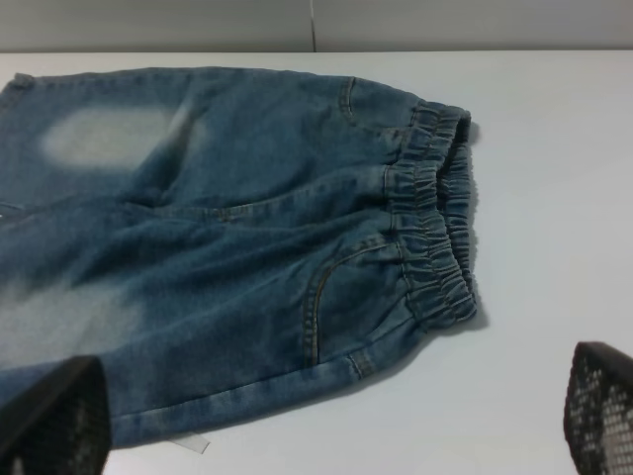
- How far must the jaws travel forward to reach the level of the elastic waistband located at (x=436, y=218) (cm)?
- It's 32.9 cm.
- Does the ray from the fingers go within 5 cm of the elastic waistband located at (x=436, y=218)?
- no
